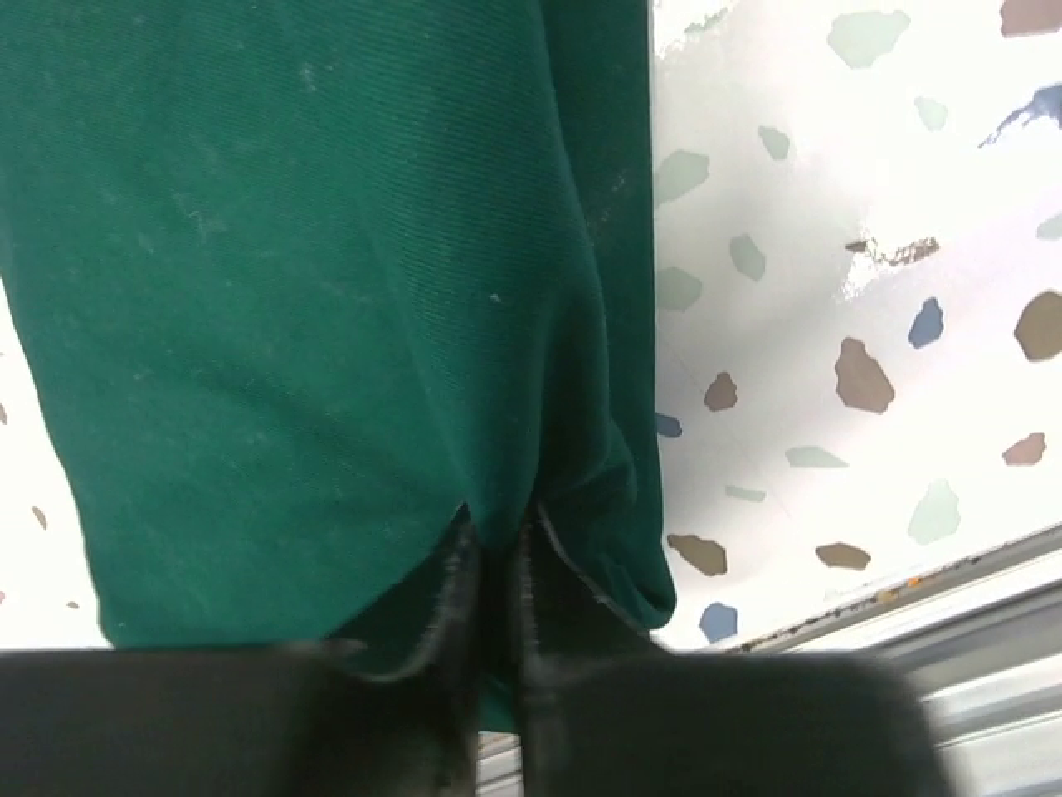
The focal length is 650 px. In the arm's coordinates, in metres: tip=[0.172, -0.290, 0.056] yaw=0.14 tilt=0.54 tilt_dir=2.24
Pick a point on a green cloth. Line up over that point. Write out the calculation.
Green cloth: at (329, 241)
Where the gripper would land: (556, 433)
Offset right in the image ≈ -0.050 m
Offset up in the image ≈ 0.056 m
Image right, in the arm's axes = (cos(yaw), sin(yaw)) = (cos(0.14), sin(0.14)) = (0.990, 0.140)
Image up, in the arm's axes = (-sin(yaw), cos(yaw)) = (-0.140, 0.990)
Move = offset right * image right + offset up * image up = -0.050 * (0.990, 0.140) + 0.056 * (-0.140, 0.990) = (-0.057, 0.048) m
Target = tip + move = (0.172, -0.290) + (-0.057, 0.048) = (0.115, -0.242) m
Length of the move = sqrt((-0.057)^2 + 0.048^2) = 0.075 m
Lined up to begin with (within 0.02 m)? 0.075 >= 0.02, so no
